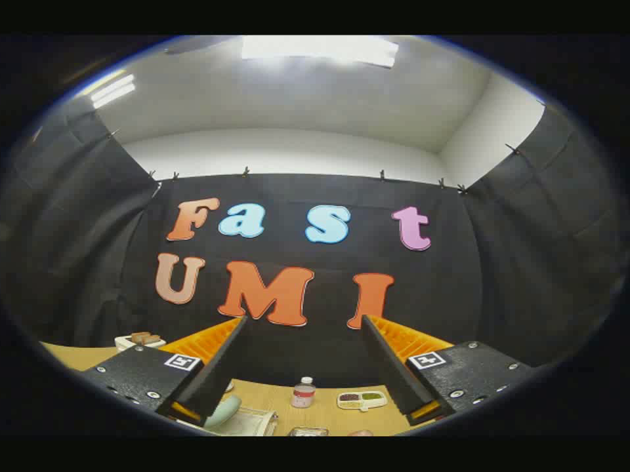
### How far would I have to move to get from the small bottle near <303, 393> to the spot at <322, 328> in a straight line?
306 mm

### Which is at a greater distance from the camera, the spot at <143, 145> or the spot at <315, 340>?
the spot at <143, 145>

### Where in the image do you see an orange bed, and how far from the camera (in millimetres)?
orange bed not visible

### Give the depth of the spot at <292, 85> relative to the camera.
1186 mm

